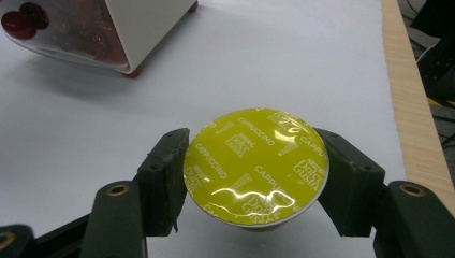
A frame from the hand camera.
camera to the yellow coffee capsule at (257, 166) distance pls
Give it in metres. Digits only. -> 0.079
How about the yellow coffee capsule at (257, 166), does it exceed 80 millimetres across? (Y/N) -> N
